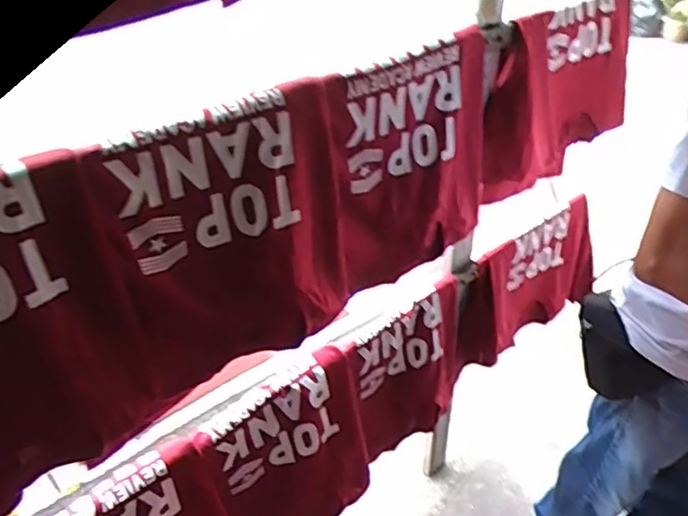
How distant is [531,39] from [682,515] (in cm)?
97.8

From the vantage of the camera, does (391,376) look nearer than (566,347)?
Yes

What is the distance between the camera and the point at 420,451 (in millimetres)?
1711

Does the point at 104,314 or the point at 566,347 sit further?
the point at 566,347

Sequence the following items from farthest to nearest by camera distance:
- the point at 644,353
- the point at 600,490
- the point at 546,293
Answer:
the point at 546,293 → the point at 600,490 → the point at 644,353

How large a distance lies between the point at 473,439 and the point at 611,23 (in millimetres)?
1128

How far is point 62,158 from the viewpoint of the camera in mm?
620

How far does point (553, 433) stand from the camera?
1736 millimetres

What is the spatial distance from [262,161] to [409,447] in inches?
46.98

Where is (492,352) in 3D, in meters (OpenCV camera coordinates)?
(0.356, 0.226, 1.444)

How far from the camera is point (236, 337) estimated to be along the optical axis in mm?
828

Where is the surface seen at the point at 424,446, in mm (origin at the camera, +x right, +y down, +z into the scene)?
(230, 539, 1721)

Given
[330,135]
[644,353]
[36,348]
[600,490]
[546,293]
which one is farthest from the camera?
[546,293]

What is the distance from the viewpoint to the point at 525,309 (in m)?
1.61

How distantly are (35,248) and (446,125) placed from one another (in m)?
0.64

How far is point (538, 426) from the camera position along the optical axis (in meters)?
1.73

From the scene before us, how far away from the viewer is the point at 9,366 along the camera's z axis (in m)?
0.60

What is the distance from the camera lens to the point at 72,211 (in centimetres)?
61.8

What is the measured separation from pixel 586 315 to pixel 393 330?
357mm

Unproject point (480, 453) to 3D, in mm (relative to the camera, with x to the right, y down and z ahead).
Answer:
(392, 563, 1732)

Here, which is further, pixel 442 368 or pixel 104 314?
pixel 442 368

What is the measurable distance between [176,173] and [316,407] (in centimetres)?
53.9

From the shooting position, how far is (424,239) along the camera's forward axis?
3.423 feet
